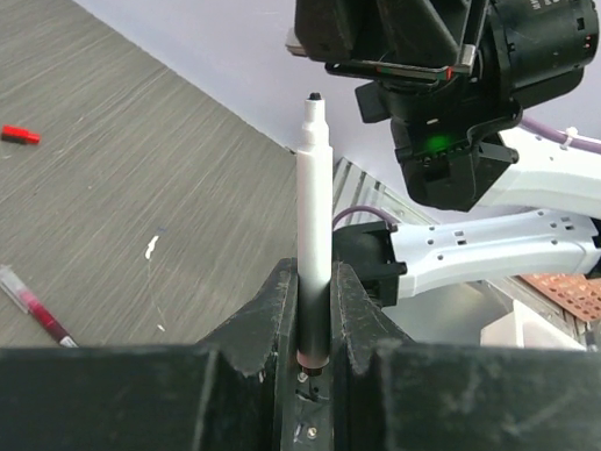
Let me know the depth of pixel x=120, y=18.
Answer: I'd say 68.4 centimetres.
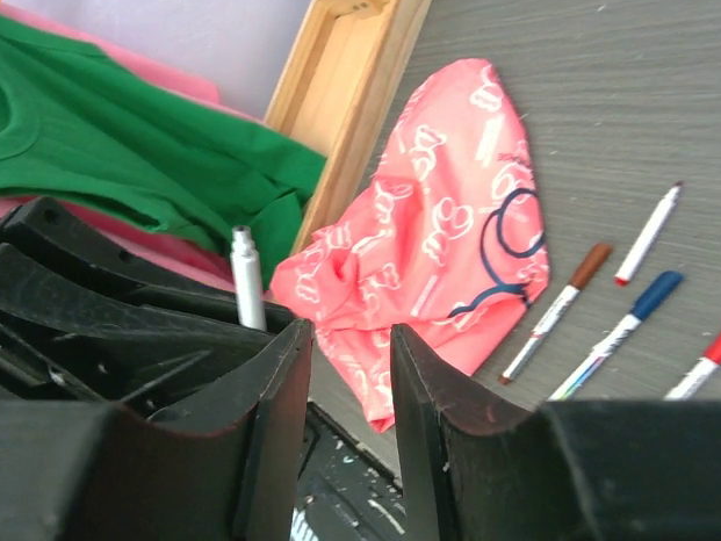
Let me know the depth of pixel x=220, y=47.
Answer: I'd say 73.5 centimetres.
